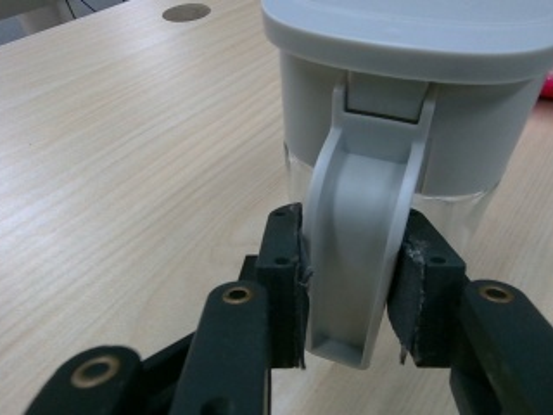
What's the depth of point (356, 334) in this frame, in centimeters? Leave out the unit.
9.5

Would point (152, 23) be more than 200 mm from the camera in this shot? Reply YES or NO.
YES.

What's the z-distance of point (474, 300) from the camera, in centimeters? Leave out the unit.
6.5

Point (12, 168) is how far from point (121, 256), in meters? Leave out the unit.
0.110

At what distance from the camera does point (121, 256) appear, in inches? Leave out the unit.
7.4

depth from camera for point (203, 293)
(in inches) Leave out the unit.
6.7

